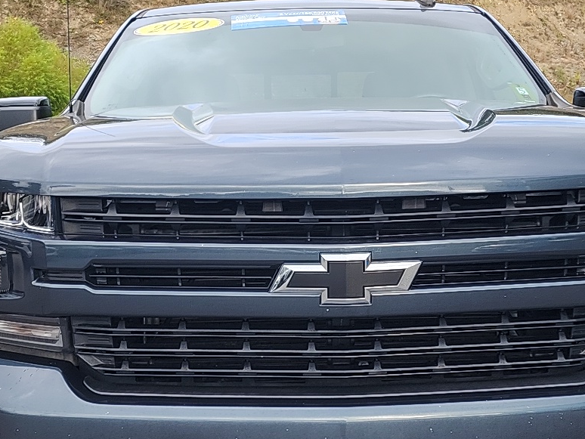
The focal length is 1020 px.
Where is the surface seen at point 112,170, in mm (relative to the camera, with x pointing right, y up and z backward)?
(-372, 101, -2145)

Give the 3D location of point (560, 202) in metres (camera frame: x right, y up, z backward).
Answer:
(0.55, 0.03, -2.10)

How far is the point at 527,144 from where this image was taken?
2.19 metres

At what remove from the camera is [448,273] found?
6.78 feet

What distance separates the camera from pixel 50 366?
2.10 metres

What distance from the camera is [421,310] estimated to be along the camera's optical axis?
2029 mm

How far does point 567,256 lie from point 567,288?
7 centimetres

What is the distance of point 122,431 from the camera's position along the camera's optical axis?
2.00 meters

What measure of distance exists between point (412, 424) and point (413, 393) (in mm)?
88

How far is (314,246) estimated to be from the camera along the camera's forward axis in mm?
2032

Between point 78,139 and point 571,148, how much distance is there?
1109mm

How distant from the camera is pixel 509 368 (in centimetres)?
210

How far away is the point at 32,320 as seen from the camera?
2.12m

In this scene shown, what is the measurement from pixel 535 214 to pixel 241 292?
2.04 ft

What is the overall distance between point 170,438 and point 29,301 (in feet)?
1.35

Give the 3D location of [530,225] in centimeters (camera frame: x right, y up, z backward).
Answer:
(49, -1, -209)

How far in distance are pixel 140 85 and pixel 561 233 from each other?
180cm

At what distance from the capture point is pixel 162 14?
4.07m
